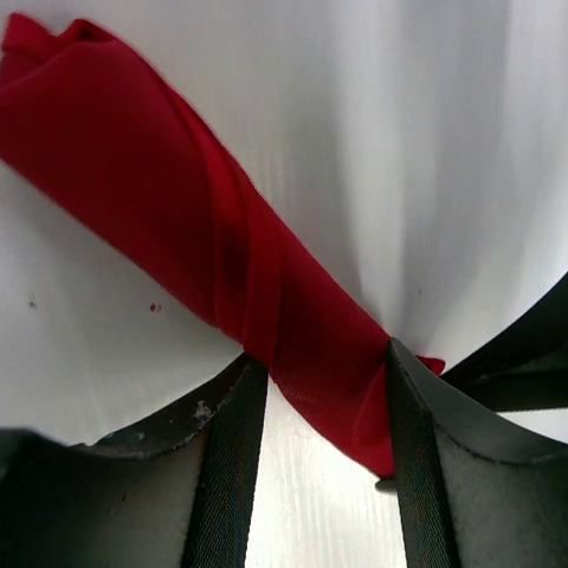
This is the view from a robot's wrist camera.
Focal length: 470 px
Input: The rolled napkin at (x=215, y=237) sideways from the fingers: how far?
Output: 26 millimetres left
Input: How far does the rolled napkin at (x=215, y=237) lie from the point of view of this shot?
Output: 123 millimetres
